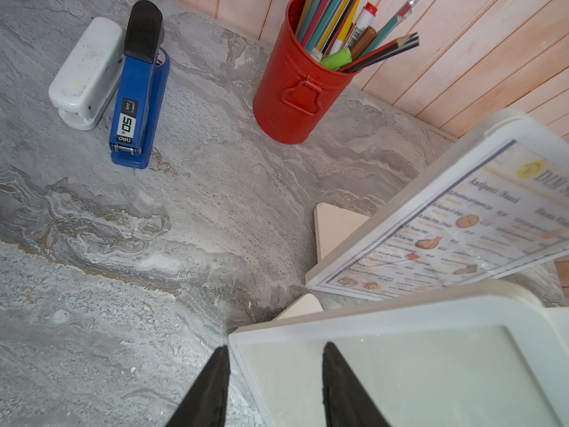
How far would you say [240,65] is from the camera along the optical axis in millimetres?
336

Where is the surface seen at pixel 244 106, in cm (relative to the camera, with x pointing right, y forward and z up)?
(-5.4, 31.7, 13.2)

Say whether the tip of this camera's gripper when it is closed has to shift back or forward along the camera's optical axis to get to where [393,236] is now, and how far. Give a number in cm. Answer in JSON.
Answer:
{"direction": "forward", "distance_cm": 10.3}

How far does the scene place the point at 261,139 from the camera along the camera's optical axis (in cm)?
31.4

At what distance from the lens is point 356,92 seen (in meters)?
0.425

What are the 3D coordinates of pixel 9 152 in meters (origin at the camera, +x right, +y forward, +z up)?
(-0.242, 0.201, 0.050)

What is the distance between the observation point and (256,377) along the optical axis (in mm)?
215

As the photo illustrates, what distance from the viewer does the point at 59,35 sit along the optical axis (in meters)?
0.248

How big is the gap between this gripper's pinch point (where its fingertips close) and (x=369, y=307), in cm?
5.0

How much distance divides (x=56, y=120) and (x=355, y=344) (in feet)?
1.022

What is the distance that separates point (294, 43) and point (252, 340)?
24.9 centimetres

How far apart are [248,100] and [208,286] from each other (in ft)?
0.754

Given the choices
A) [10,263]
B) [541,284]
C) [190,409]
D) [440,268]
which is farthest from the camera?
[541,284]

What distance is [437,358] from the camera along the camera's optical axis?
0.324 feet

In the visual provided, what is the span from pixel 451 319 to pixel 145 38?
304 millimetres

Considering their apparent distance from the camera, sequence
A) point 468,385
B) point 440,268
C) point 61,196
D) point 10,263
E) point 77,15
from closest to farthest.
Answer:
1. point 468,385
2. point 10,263
3. point 61,196
4. point 440,268
5. point 77,15

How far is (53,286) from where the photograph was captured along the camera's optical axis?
0.615ft

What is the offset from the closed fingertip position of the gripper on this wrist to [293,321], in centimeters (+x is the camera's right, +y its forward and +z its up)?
(0.9, 6.2, -1.4)

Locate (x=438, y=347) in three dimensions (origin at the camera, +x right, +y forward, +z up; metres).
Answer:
(0.061, 0.097, -0.050)

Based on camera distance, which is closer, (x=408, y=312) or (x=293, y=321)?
(x=408, y=312)

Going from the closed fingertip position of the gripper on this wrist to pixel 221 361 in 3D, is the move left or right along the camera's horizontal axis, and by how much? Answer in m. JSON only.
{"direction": "left", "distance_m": 0.018}

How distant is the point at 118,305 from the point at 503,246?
0.334m

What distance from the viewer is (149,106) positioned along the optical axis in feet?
0.848

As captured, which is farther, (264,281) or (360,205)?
(360,205)

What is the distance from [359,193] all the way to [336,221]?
0.246ft

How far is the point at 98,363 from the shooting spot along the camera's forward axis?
7.28 inches

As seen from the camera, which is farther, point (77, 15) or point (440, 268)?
point (77, 15)
